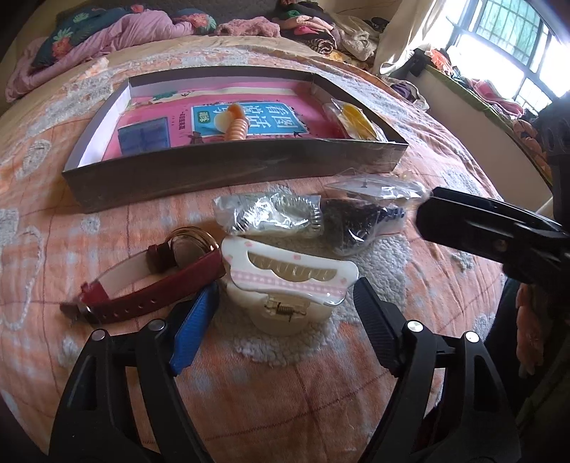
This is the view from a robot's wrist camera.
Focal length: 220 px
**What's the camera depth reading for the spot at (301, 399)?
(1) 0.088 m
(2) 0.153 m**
1

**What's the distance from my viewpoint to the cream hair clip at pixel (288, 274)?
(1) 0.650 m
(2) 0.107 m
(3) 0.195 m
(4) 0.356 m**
2

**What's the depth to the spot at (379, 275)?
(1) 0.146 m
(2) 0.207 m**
1

